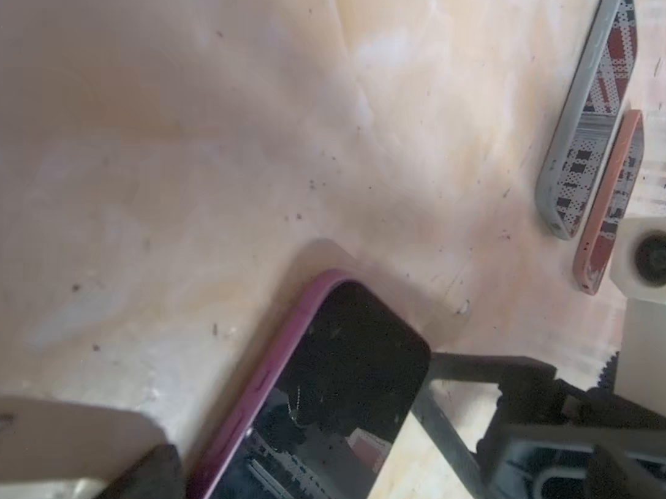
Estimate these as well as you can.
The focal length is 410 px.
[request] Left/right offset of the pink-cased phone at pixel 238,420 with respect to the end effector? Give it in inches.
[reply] 1.4 in left.
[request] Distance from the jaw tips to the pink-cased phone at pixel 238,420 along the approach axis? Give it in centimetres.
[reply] 1.2 cm.
